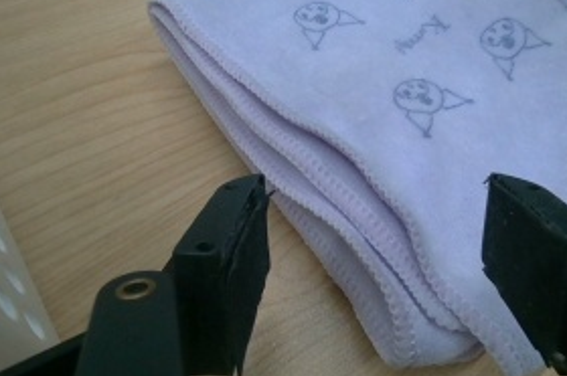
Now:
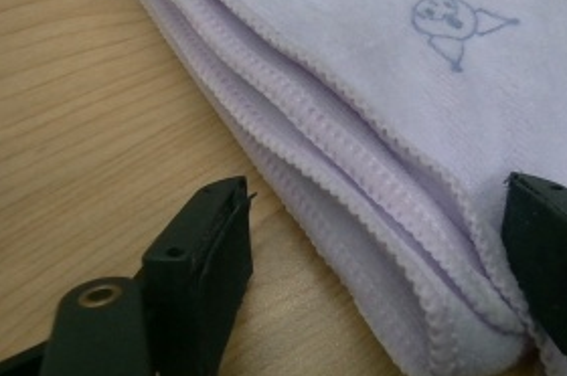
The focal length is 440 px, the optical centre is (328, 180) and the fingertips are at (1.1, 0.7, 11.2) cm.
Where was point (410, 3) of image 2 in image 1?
[392, 85]
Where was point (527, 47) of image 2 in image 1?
[480, 119]
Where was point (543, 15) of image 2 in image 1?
[492, 95]
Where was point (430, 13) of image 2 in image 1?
[407, 93]
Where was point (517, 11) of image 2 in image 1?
[472, 93]
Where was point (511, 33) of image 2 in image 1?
[468, 109]
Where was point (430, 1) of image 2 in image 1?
[407, 84]
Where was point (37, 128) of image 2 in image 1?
[113, 181]
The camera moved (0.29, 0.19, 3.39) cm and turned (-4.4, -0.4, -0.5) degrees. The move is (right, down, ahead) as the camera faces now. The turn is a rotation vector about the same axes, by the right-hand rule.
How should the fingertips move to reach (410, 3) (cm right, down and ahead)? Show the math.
Same point in image 1: (392, 85)
Lens distortion: small
Without the rotation = (392, 85) rotated by (4.4, 0.4, 0.5) degrees = (397, 49)
Shift in y = 49 - 3 = 46 px
Pixels from centre = 49 - 180 = -131 px
Depth = (focal length × move down - pixels from centre × move ahead) / shift = (440 × 0.19 - (-131) × 3.39) / 46 = (83.6 - (-444.09)) / 46 = 527.69 / 46 = 11.5 cm
Right of the camera = (x - centre x) × depth / focal length = (410 - 328) × 11.5 / 440 = 2.1 cm
Down from the camera = (y - centre y) × depth / focal length = (3 - 180) × 11.5 / 440 = -4.6 cm
Offset = (right, down, depth) - fingertips = (2.1, -4.6, 11.5) - (1.1, 0.7, 11.2) = (1.0, -5.3, 0.3) cm
Between the fingers? no
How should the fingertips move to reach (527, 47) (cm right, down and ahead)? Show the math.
Same point in image 1: (480, 119)
Lens distortion: small
Without the rotation = (480, 119) rotated by (4.4, 0.4, 0.5) degrees = (486, 85)
Shift in x = 486 - 527 = -41 px
Pixels from centre = 486 - 328 = 158 px
Depth = (focal length × move right - pixels from centre × move ahead) / shift = (440 × 0.29 - 158 × 3.39) / (-41) = (127.6 - 535.62) / (-41) = -408.02 / (-41) = 10.0 cm
Right of the camera = (x - centre x) × depth / focal length = (527 - 328) × 10.0 / 440 = 4.5 cm
Down from the camera = (y - centre y) × depth / focal length = (47 - 180) × 10.0 / 440 = -3.0 cm
Offset = (right, down, depth) - fingertips = (4.5, -3.0, 10.0) - (1.1, 0.7, 11.2) = (3.4, -3.7, -1.2) cm
Between the fingers? no
